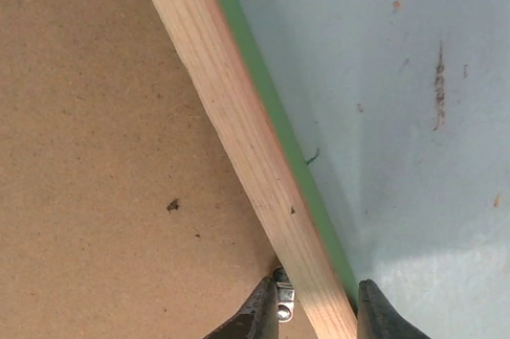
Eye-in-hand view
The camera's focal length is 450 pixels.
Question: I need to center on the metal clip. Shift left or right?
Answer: Left.

